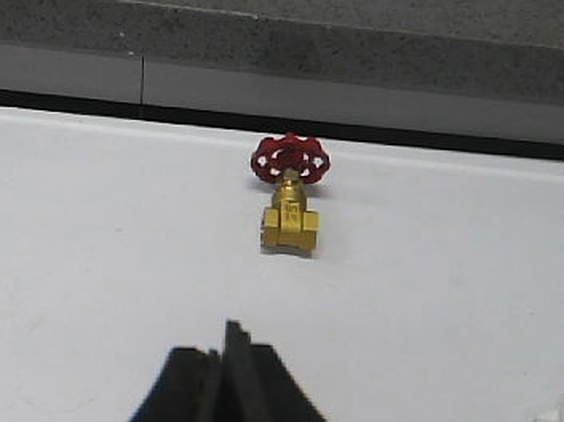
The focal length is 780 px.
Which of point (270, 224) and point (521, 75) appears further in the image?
point (521, 75)

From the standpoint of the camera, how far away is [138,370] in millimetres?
411

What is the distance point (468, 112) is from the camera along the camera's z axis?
1.879 ft

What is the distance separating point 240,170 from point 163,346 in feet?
0.53

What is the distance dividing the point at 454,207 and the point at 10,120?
31.8cm

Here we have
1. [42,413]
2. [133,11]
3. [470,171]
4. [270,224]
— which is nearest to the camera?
[42,413]

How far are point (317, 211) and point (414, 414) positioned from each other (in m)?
0.16

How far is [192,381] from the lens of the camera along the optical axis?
0.11 metres

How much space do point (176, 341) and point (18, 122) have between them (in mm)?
224

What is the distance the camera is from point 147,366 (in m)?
0.41

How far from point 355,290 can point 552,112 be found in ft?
0.69

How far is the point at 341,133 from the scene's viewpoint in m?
0.59

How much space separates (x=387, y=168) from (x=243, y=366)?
466 millimetres

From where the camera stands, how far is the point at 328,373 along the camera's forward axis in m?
0.43

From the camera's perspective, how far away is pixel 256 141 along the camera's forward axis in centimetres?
57.1

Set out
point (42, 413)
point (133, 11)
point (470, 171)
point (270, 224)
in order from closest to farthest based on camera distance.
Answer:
point (42, 413)
point (270, 224)
point (133, 11)
point (470, 171)

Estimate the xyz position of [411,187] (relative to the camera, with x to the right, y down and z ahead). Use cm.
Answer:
(9.0, -1.6, 55.5)

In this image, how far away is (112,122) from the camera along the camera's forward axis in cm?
56.5

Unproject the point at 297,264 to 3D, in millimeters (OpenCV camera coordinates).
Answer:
(10, 33, 485)

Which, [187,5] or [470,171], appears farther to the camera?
[470,171]

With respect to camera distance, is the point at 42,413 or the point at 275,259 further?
the point at 275,259

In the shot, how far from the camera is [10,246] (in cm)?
46.1

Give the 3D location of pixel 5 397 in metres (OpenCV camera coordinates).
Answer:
(-0.139, 0.094, 0.386)
